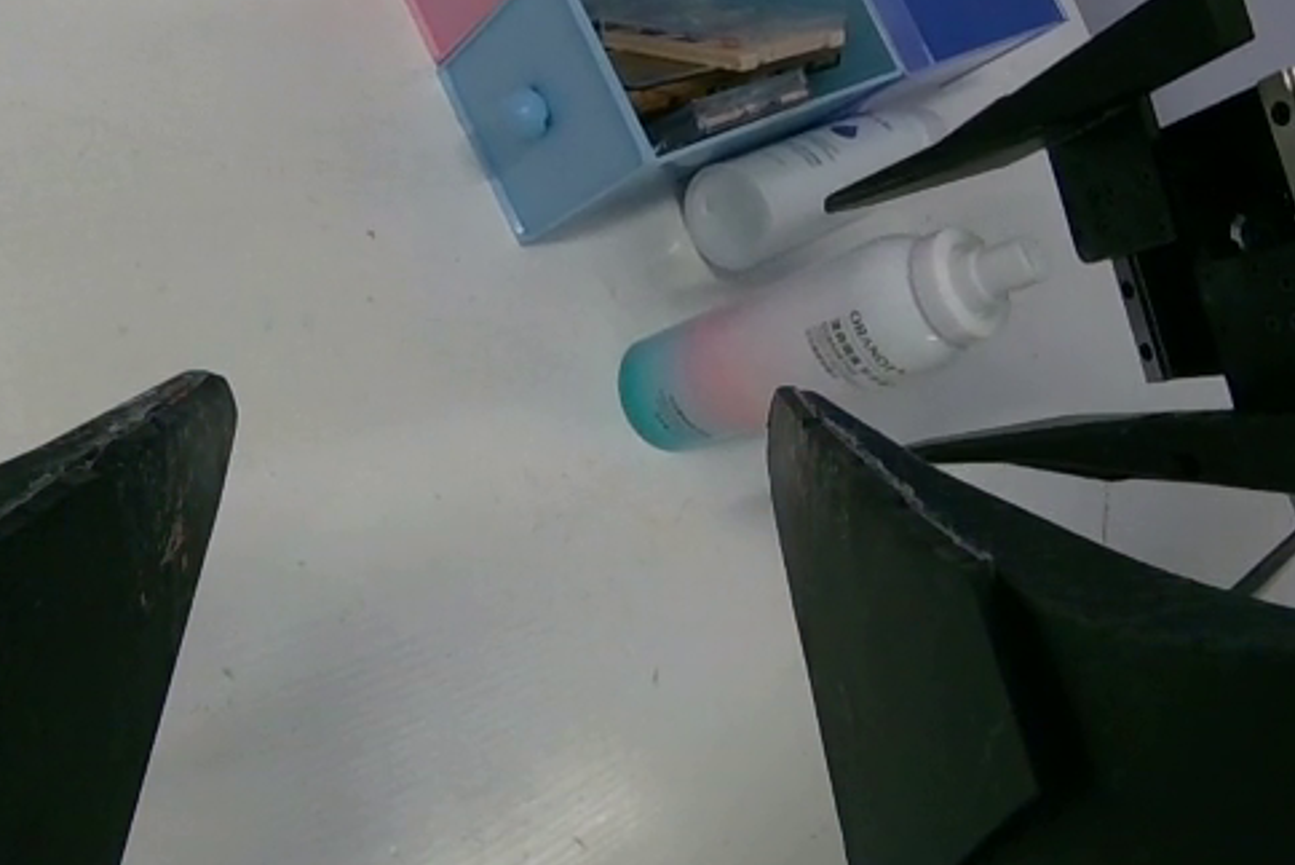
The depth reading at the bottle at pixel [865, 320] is twelve inches.
